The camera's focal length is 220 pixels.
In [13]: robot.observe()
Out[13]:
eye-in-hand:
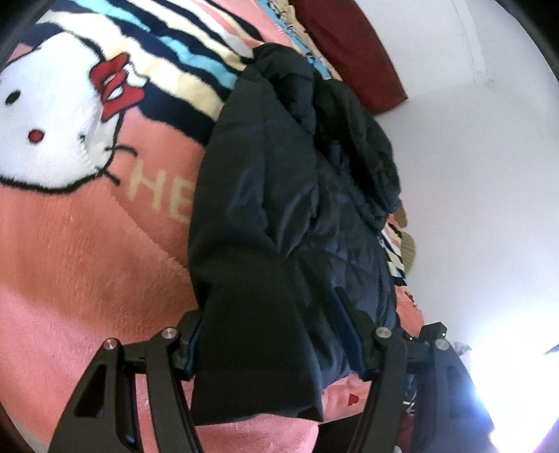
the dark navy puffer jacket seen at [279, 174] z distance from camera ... 16.4 cm.
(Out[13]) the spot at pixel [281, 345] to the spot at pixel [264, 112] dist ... 19.8 cm.
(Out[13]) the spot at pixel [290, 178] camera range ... 17.2 cm.
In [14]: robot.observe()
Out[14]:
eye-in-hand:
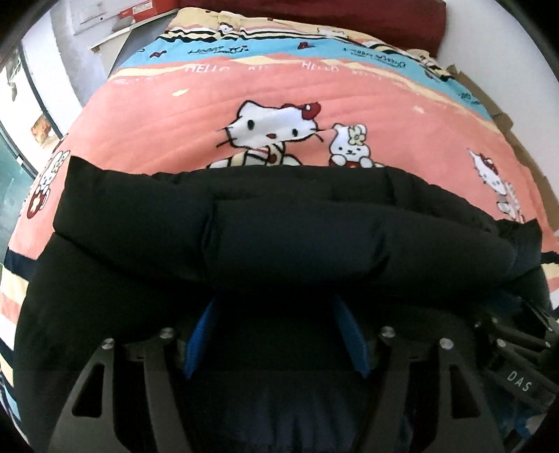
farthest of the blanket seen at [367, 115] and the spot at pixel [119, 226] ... The blanket seen at [367, 115].
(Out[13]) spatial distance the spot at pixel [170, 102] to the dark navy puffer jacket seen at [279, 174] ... 10.5 cm.
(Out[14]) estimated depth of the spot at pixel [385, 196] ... 14.1 cm.
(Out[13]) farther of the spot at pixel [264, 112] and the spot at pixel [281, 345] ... The spot at pixel [264, 112].
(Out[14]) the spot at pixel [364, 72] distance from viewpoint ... 41.7 cm.
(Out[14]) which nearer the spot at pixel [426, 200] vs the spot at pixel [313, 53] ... The spot at pixel [426, 200].
